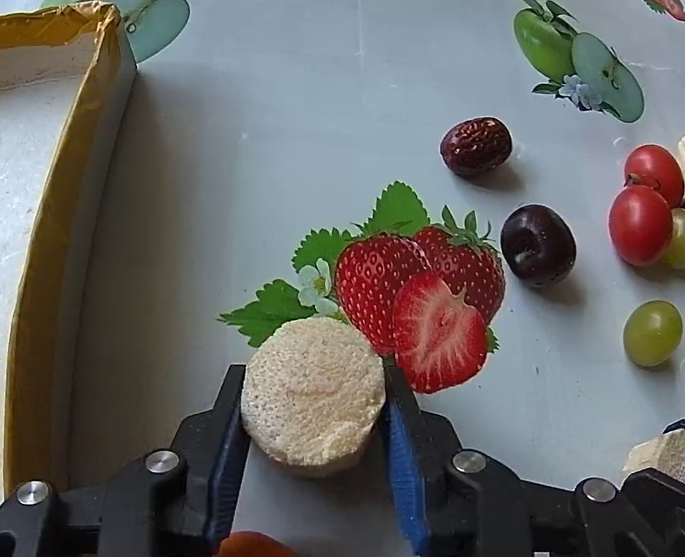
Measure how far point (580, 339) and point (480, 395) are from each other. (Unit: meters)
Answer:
Looks like 0.047 meters.
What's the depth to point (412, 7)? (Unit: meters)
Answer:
It's about 0.185 meters away.
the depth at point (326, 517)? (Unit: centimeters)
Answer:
I'd estimate 11.5 centimeters.
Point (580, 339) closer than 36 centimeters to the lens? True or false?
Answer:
true
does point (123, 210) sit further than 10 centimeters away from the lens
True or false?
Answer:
true
